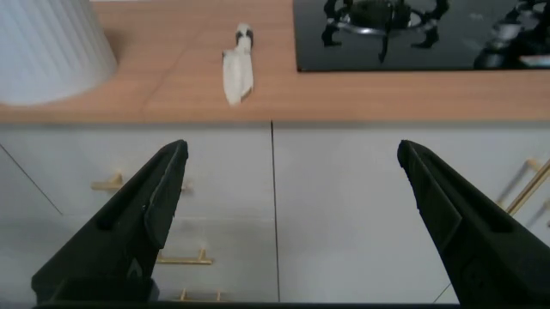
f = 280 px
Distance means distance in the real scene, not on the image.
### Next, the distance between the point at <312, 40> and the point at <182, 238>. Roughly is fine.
44 centimeters

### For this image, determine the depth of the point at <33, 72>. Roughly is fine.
32 centimeters

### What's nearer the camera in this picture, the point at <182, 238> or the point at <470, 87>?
the point at <470, 87>

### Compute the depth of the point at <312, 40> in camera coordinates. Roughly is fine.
46 centimeters

